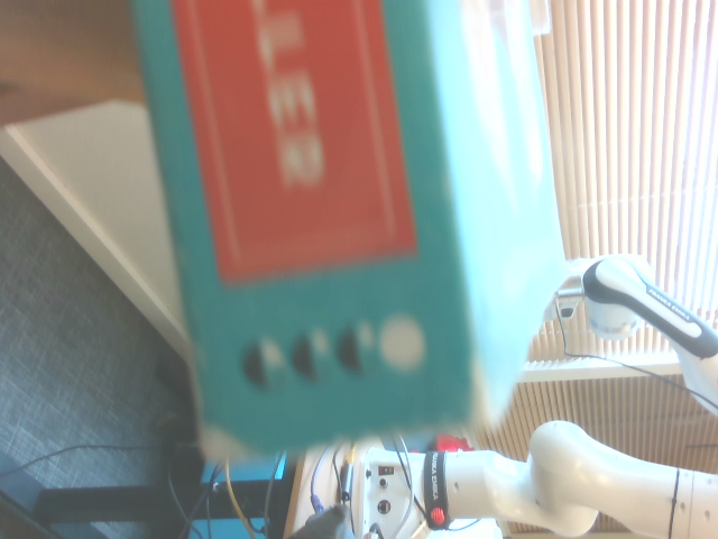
Input: What's the camera depth reading for the spot at (569, 489)?
Output: About 100.3 cm.
Input: Estimate depth: the spot at (433, 493).
Output: About 105.2 cm.
Input: which of the spot at (502, 487) and the spot at (260, 485) does the camera see from farther away
Output: The spot at (260, 485).
Input: Work out how far the spot at (673, 371) is from the spot at (569, 489).
Output: About 76.4 cm.
